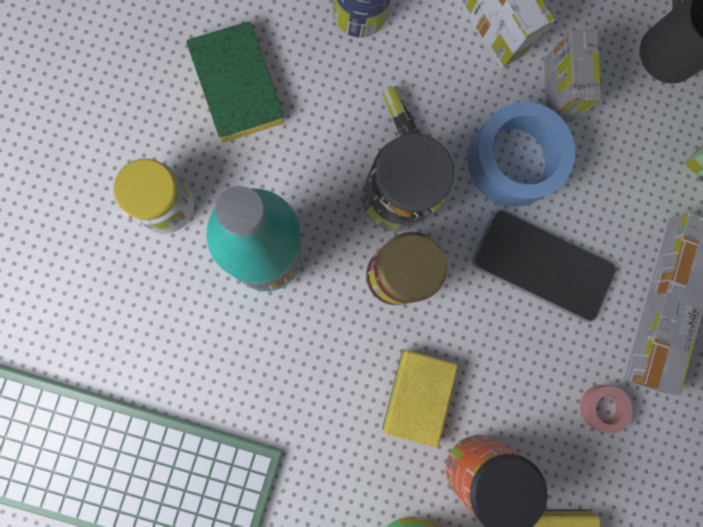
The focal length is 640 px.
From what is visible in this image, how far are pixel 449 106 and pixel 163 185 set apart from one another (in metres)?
0.336

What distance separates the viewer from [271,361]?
693 millimetres

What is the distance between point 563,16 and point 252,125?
1.283ft

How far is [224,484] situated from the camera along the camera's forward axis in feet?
2.179

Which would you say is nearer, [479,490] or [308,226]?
[479,490]

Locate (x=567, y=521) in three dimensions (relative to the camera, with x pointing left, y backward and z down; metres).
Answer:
(-0.227, -0.671, 0.271)

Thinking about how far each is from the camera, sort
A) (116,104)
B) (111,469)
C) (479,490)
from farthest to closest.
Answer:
(116,104) > (111,469) > (479,490)

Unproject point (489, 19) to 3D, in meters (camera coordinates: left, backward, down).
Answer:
(-0.152, -0.706, -0.270)

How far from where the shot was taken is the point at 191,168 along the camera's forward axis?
2.316 ft

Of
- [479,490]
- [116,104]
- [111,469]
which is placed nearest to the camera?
[479,490]

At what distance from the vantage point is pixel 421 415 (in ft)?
2.205

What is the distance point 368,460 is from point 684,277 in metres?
0.398

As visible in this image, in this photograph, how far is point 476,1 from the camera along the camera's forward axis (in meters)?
0.708

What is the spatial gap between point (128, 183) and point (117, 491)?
0.316 m

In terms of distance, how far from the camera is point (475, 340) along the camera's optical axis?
0.712 metres

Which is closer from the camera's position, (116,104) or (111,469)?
(111,469)

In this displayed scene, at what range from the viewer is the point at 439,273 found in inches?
23.29

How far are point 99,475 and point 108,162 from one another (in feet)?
1.089

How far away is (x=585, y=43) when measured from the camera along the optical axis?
0.673 m

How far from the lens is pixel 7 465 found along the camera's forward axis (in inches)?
25.48

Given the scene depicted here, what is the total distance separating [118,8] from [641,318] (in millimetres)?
687

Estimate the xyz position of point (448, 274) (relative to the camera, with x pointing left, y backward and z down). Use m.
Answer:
(-0.109, -0.716, 0.012)
